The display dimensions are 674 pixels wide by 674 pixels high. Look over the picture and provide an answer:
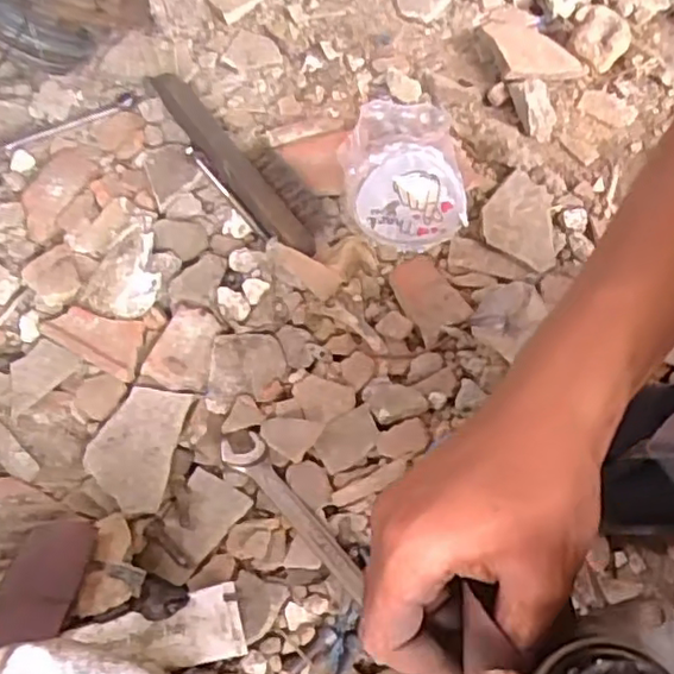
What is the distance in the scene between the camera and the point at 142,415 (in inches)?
21.31

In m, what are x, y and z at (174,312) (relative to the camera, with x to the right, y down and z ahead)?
(-0.131, -0.020, 0.598)

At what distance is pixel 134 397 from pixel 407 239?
0.824 feet

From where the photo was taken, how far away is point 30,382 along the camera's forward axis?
564 mm

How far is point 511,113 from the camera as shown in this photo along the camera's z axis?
2.176 feet

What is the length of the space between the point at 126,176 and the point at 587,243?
1.315ft

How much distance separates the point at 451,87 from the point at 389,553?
0.524 m

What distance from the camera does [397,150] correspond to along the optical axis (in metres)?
0.568

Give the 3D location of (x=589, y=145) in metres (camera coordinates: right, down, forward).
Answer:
(0.226, -0.171, 0.666)

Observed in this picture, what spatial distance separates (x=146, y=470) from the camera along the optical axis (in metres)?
0.523

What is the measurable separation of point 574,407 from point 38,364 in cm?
43.6

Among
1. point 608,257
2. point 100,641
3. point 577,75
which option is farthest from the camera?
point 577,75

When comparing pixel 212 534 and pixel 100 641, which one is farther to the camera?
pixel 212 534

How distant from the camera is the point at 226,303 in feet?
1.924

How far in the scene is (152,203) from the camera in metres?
0.641

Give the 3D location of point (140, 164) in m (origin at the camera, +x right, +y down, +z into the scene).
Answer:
(-0.174, -0.152, 0.664)

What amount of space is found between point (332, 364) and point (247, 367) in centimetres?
6.4

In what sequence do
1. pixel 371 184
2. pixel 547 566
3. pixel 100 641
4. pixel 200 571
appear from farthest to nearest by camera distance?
pixel 371 184 → pixel 200 571 → pixel 100 641 → pixel 547 566

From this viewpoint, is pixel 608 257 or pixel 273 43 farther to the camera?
pixel 273 43

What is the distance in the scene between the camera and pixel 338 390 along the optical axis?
55.4 cm

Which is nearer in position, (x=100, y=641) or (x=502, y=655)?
(x=502, y=655)

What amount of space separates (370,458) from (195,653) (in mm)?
175

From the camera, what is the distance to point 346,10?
29.48 inches
